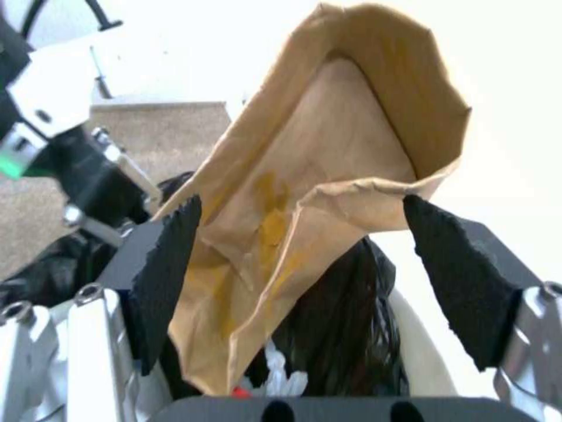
How far from the spot at pixel 77,163 is the spot at pixel 244,56? [cm] -> around 82.6 centimetres
Which sits further from the lens, the spot at pixel 244,56 or the spot at pixel 27,100? -> the spot at pixel 244,56
Need to know the nearer one: the spot at pixel 86,77 or the spot at pixel 16,44. -> the spot at pixel 16,44
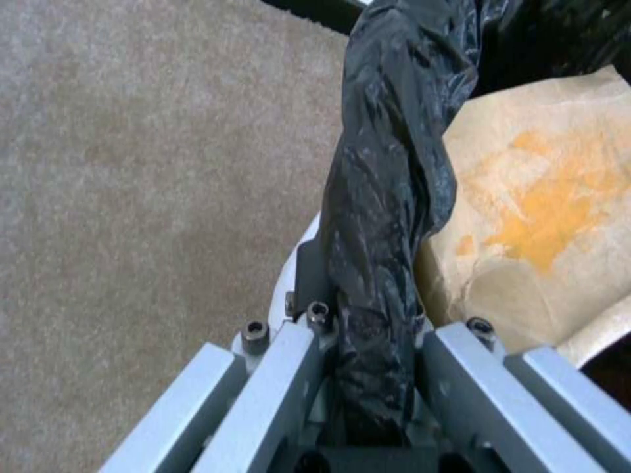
How far from the spot at pixel 208,290 is the black bag at 387,198? [cm] -> around 32.3 centimetres
Which sits further from the lens, the black bag at 387,198 or the spot at pixel 208,290? -> the spot at pixel 208,290
